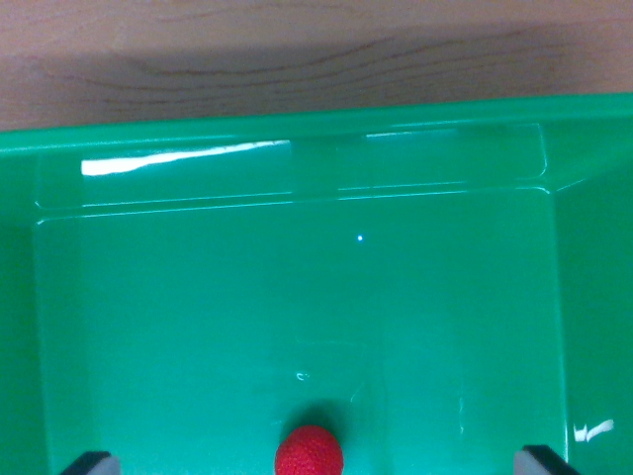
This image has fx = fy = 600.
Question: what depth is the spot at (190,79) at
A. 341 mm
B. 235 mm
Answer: B

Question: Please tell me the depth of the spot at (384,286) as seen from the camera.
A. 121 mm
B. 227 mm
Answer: B

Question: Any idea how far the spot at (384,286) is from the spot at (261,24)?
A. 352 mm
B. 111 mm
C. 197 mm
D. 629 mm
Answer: B

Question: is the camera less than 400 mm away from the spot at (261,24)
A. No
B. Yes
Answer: B

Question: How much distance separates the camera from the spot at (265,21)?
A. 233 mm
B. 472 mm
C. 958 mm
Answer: A

